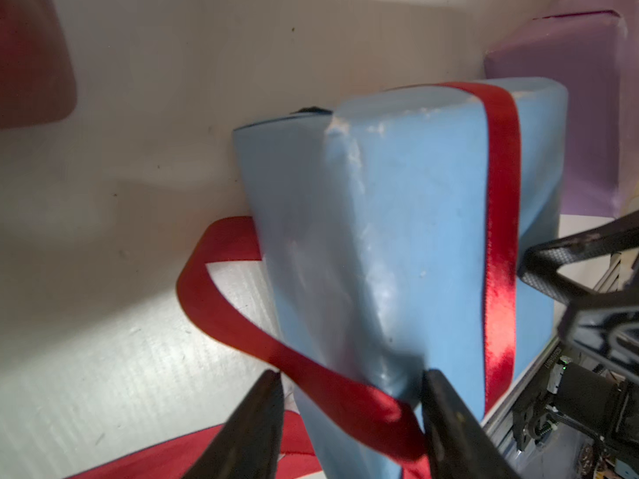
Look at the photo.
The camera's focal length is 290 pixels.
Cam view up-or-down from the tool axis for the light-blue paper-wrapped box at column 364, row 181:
Up.
